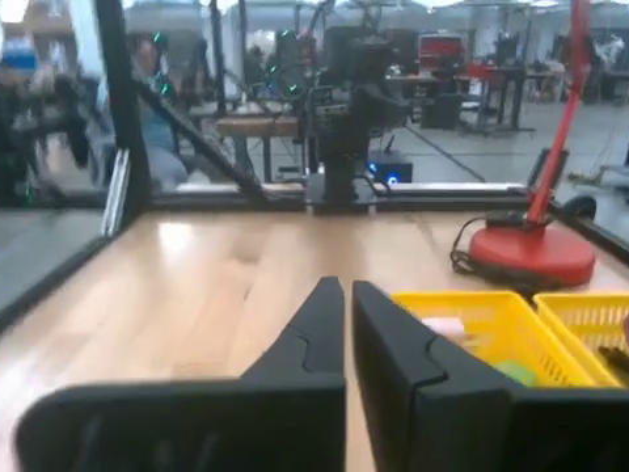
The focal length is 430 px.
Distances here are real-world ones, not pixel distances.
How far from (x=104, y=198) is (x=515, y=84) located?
14.732 ft

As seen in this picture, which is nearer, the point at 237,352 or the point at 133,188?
the point at 237,352

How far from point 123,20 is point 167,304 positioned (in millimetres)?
478

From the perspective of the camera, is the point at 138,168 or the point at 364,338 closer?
the point at 364,338

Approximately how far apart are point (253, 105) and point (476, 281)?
1.89m

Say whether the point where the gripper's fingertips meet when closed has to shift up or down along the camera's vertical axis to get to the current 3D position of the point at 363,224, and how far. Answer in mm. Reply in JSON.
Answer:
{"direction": "up", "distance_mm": 37}

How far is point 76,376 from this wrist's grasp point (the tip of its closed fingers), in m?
0.34

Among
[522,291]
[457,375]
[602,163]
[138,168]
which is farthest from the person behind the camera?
[602,163]

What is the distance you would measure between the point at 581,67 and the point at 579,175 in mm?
4154

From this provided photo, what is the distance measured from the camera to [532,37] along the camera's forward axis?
4156mm

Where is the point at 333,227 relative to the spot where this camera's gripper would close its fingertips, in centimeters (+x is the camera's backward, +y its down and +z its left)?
(-59.7, -3.2, -2.1)

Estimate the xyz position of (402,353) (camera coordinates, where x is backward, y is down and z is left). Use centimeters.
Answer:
(-6.9, 1.9, -1.4)

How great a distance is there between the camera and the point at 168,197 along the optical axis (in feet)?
2.63

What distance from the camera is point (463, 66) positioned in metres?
4.27

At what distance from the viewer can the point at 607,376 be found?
27.7cm

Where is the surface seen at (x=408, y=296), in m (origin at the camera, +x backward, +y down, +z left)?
(-0.377, 0.054, -0.083)

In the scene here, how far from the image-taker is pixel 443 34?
421.3 centimetres

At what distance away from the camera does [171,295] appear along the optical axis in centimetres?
49.4

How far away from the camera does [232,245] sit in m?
0.64

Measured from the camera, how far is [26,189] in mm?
785

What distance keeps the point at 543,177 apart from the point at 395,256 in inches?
8.59

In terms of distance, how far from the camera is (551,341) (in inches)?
12.57

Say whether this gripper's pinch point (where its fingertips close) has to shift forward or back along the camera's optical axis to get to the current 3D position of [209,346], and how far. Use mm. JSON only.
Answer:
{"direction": "forward", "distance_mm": 292}

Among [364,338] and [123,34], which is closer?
[364,338]

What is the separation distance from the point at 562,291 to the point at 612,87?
4.53 meters

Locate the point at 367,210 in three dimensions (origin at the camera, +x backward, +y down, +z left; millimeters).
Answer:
(-769, -46, -96)

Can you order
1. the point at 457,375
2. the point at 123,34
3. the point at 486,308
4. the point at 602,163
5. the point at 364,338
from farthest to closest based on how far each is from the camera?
the point at 602,163
the point at 123,34
the point at 486,308
the point at 364,338
the point at 457,375
